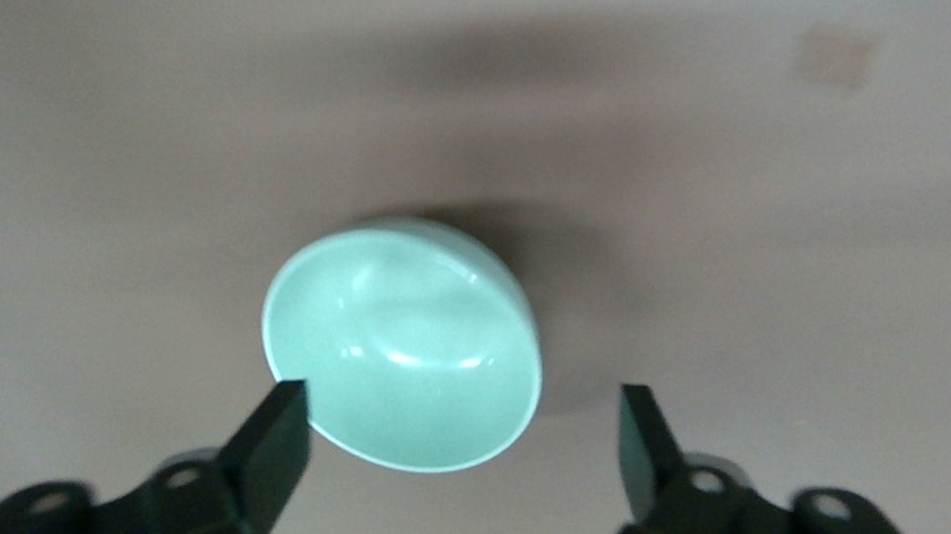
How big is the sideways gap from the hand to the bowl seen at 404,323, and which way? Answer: Estimate: 4.1 centimeters left.
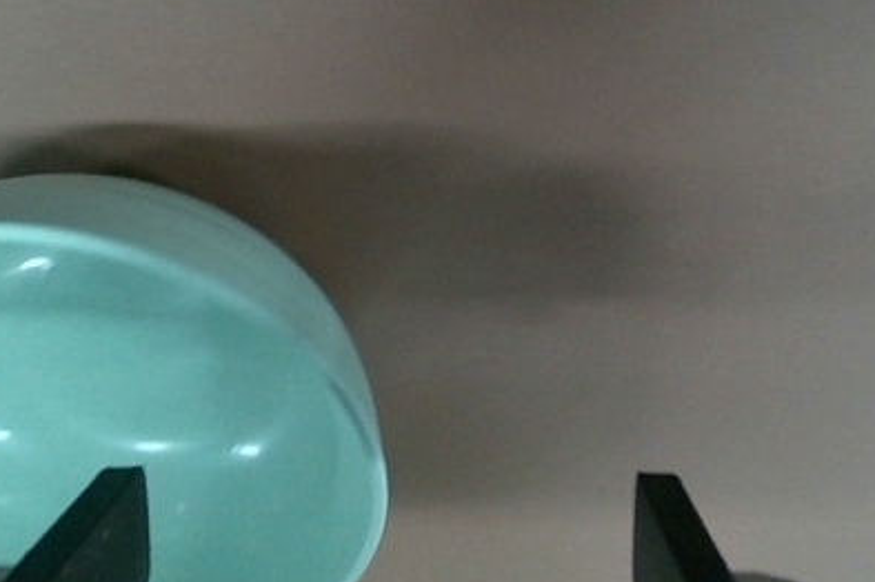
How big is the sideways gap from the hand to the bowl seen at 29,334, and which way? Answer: Estimate: 10.0 centimeters left.
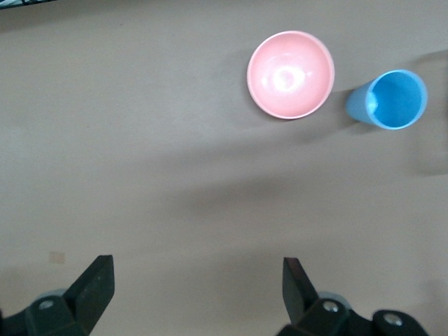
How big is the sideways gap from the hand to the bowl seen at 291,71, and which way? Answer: Estimate: 13.6 centimeters right.
